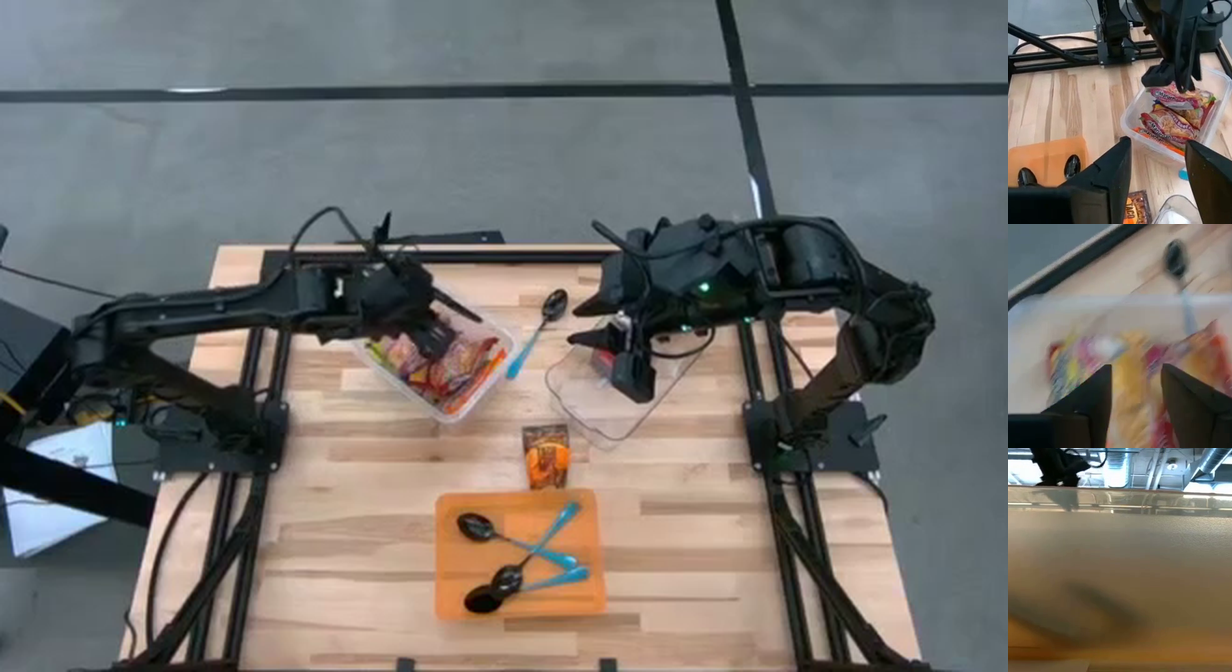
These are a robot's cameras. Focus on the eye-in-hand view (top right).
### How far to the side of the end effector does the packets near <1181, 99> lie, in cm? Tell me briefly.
8.7 cm right.

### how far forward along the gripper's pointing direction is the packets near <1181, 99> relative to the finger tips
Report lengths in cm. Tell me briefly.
Around 37.6 cm to go.

